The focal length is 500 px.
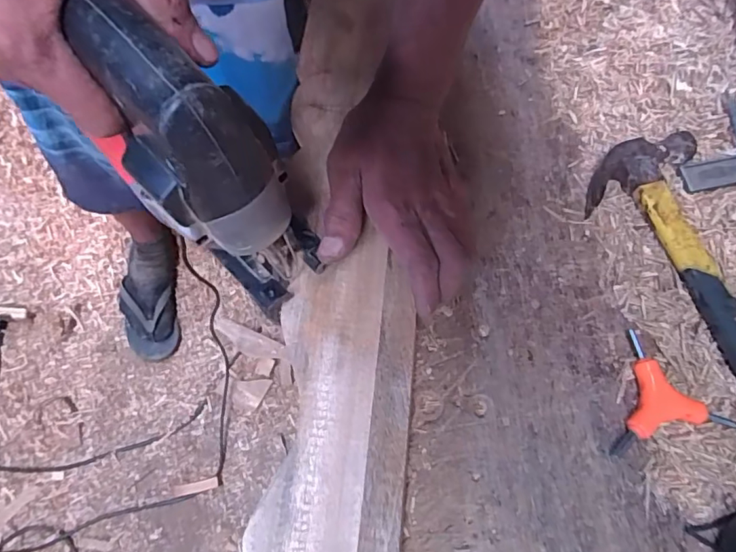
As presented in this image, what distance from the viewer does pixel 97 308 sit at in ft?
3.767

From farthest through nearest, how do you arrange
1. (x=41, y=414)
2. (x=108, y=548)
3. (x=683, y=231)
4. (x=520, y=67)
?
(x=41, y=414)
(x=108, y=548)
(x=520, y=67)
(x=683, y=231)

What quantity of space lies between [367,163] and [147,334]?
916mm

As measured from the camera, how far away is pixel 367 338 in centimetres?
35.1

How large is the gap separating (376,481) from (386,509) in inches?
0.67

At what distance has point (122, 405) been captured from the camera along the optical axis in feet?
3.528

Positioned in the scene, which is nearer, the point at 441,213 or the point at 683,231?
the point at 441,213

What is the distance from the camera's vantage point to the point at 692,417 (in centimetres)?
35.2

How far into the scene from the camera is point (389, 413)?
328 millimetres

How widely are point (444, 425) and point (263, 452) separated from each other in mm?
790

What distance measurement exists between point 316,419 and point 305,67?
0.320 meters

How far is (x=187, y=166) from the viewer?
0.778 ft

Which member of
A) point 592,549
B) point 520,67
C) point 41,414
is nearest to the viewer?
point 592,549

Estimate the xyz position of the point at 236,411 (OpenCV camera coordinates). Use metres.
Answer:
(-0.276, 0.293, 1.091)

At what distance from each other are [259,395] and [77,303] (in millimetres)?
448

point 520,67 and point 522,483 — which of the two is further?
point 520,67

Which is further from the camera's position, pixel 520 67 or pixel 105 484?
pixel 105 484

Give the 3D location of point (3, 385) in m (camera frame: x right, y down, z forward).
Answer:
(-0.743, 0.228, 1.088)

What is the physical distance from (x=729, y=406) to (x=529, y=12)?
454 mm

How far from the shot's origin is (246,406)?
3.604 feet

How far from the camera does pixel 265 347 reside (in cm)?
111.0

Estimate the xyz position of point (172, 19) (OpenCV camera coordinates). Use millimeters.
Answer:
(-93, -123, 253)

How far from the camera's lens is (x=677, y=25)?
0.548 metres
